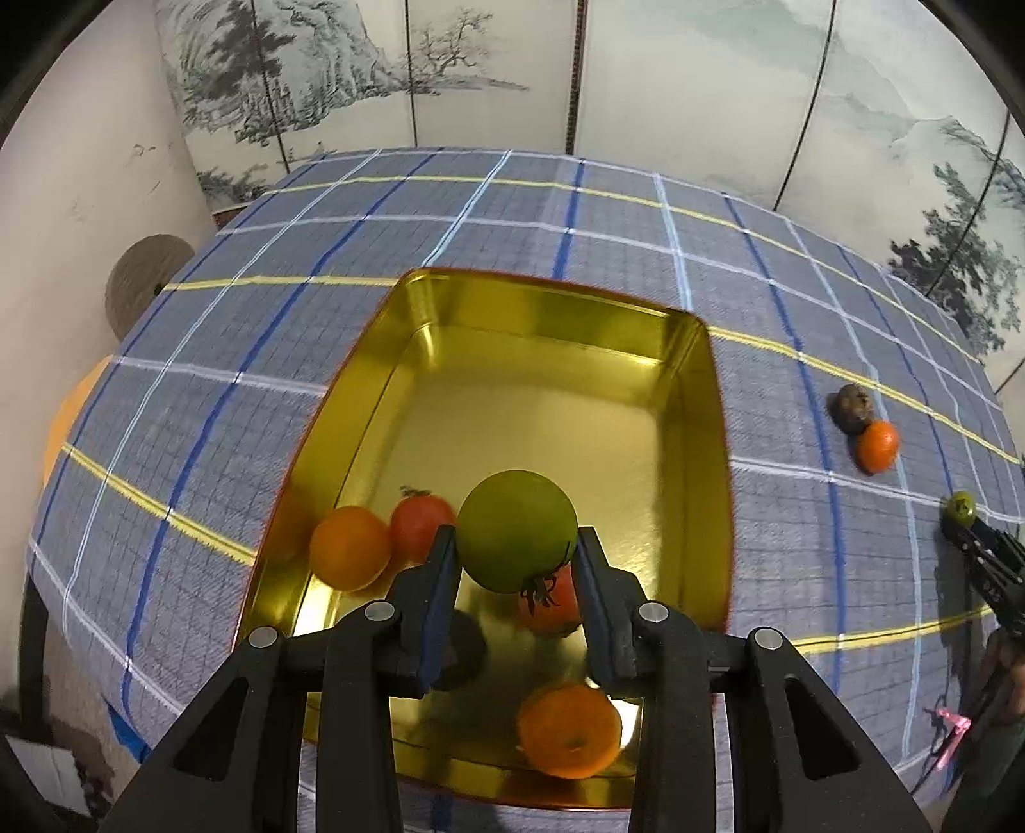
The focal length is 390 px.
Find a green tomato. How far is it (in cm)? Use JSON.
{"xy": [517, 521], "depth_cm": 9.8}
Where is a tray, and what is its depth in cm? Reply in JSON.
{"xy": [471, 377], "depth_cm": 22.7}
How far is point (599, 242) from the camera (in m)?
0.316
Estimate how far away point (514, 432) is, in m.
0.209
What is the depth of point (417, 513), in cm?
15.6
